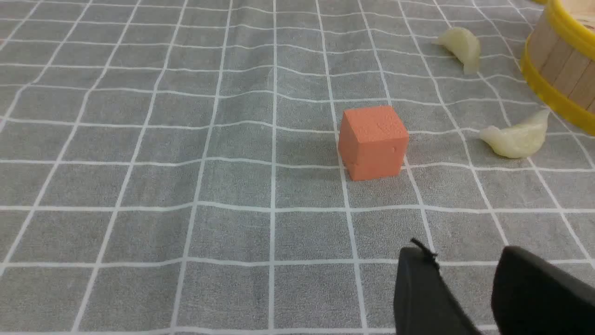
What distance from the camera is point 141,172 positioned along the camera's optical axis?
28.2 cm

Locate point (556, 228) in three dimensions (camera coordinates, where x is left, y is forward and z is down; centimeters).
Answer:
(-16.6, 27.4, 3.6)

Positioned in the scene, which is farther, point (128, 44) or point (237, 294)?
point (128, 44)

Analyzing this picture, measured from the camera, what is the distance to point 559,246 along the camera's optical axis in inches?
10.38

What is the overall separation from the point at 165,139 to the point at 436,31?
315mm

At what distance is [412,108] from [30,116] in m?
0.298

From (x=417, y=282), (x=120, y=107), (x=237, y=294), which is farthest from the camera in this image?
(x=120, y=107)

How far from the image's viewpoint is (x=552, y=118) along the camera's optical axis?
359 mm

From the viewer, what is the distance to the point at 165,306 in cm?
21.7

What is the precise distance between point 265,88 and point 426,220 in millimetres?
174

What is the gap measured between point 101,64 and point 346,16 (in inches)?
10.11

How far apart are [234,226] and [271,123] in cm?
10.0

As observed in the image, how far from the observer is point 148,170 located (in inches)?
11.16

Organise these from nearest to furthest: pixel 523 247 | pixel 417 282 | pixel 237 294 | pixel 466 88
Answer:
pixel 417 282 → pixel 237 294 → pixel 523 247 → pixel 466 88

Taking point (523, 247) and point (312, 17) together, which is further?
point (312, 17)

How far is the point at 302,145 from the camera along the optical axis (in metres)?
0.312

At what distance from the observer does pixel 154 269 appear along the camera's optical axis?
0.232 metres

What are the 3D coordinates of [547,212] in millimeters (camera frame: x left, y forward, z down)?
(-166, 283, 27)

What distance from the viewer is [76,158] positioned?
0.286 meters

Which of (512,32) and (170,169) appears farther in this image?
(512,32)

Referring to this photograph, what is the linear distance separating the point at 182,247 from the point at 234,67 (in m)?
0.195

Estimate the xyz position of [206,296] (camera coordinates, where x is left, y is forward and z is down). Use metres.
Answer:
(0.050, 0.223, 0.065)

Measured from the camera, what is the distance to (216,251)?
0.792ft
